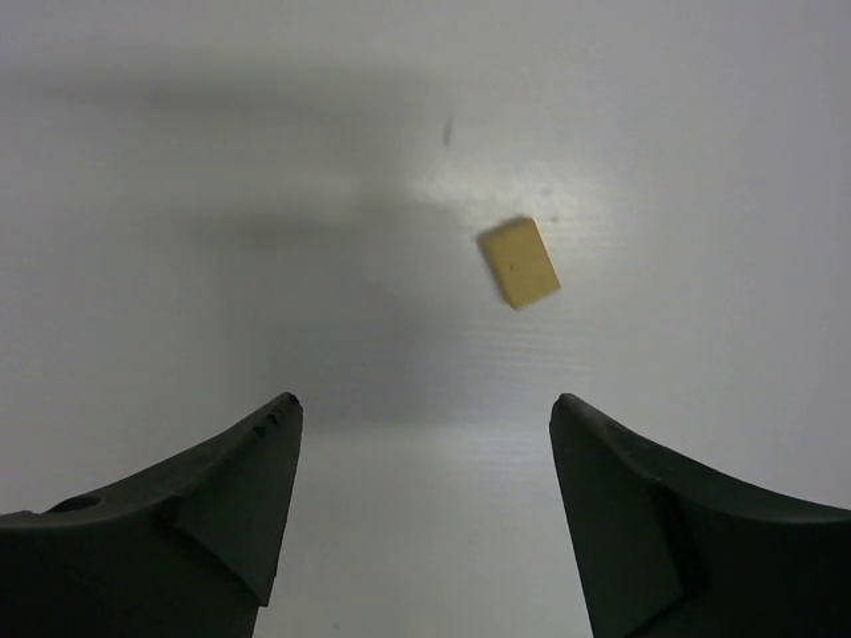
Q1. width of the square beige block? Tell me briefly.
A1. Width-wise, the square beige block comes in at 23mm.

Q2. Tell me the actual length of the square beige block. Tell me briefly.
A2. At its longest, the square beige block measures roughly 34mm.

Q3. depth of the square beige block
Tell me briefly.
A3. The depth at the square beige block is 213mm.

